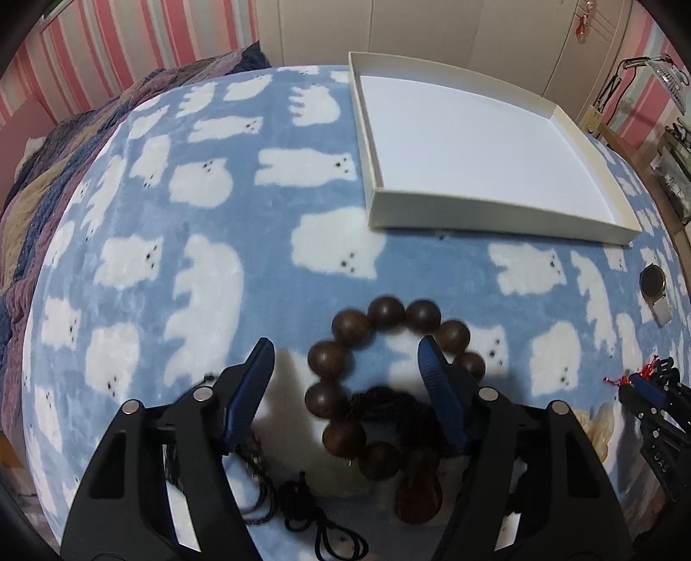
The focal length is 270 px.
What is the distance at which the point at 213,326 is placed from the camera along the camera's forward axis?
0.132m

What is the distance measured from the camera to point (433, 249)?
0.161 meters

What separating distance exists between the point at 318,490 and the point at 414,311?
106 mm

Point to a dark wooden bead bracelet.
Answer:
(387, 313)

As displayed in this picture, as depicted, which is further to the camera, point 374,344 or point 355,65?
point 355,65

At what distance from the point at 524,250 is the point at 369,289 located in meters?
0.125

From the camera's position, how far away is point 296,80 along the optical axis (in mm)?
248

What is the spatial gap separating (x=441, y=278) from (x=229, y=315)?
0.124 m

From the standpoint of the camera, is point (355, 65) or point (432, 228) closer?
point (432, 228)

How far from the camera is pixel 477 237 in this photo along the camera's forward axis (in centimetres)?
16.8

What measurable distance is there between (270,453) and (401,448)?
6.5 centimetres

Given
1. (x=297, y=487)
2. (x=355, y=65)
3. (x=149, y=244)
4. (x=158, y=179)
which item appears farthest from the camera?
(x=355, y=65)

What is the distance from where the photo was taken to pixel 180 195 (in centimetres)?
16.8

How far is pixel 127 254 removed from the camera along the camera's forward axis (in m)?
0.147

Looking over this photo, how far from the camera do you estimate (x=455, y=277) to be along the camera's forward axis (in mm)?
154

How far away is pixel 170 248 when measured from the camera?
150 mm

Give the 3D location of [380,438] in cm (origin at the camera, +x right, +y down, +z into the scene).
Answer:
(1.7, 8.1, 11.4)

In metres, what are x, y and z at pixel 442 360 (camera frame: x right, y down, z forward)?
(0.036, 0.031, 0.090)

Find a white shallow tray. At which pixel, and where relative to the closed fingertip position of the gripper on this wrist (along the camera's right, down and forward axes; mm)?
(497,216), offset (98, -73, 18)
